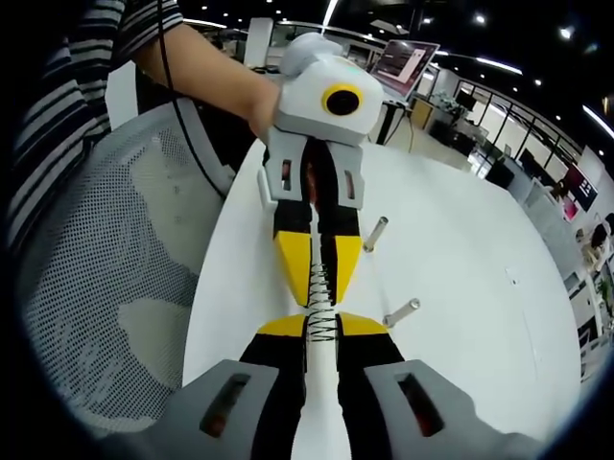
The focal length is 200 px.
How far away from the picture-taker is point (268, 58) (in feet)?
12.819

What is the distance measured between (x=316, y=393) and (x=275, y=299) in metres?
0.110

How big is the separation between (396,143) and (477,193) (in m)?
2.814

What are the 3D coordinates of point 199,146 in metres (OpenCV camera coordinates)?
(-0.174, -0.122, 0.251)

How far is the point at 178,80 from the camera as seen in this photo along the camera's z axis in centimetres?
15.9

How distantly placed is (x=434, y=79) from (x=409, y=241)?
6223 millimetres

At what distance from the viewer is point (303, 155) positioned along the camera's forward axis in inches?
5.93

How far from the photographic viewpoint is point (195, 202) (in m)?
0.251

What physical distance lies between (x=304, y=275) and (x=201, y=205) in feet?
0.725

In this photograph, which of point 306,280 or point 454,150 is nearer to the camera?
point 306,280

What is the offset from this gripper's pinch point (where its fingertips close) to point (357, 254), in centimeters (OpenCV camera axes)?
(2.6, -4.3, 1.5)

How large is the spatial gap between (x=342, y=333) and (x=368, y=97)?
144 mm

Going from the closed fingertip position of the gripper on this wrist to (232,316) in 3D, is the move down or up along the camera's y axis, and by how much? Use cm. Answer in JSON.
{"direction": "down", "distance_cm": 3.1}

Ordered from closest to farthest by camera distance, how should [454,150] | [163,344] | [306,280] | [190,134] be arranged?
[306,280]
[163,344]
[190,134]
[454,150]

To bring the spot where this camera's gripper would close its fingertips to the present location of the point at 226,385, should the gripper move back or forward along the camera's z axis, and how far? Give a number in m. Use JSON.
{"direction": "back", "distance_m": 0.081}

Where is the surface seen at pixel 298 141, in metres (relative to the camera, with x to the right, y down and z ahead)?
(-0.013, -0.066, 0.147)

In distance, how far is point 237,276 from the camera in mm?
218

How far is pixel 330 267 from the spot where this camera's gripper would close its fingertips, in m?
0.037

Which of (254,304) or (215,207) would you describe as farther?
(215,207)

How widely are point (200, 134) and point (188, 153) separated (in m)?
0.041

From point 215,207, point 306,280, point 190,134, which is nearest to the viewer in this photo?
point 306,280

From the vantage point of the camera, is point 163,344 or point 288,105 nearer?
point 288,105

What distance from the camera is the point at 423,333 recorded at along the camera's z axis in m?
0.200

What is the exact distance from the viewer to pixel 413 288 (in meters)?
0.244

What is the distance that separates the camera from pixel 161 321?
164 millimetres

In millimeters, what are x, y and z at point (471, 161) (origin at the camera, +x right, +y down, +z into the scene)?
(3853, -1630, 3731)

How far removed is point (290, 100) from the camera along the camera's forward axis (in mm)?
119
